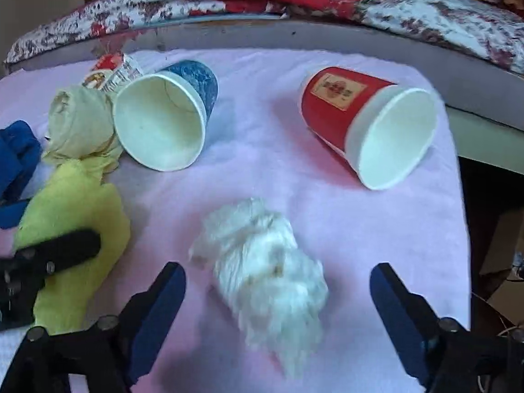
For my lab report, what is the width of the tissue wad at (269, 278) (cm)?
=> 4 cm
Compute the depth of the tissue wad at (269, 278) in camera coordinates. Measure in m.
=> 0.10 m
